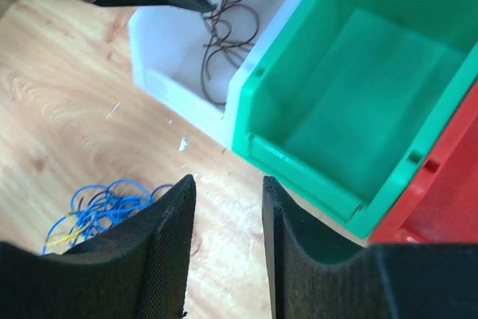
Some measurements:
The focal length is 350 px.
### Which way is the green bin at (x=365, y=72) from the fingertips, left or right, and how far? Roughly is fine.
0.11 metres to the right

### Under 0.12 metres from my fingertips to the white bin at (x=169, y=35)?
No

### Tell me whether the jaws would still fall short of the green bin at (x=365, y=72) once pushed 0.09 metres along their axis.
Yes

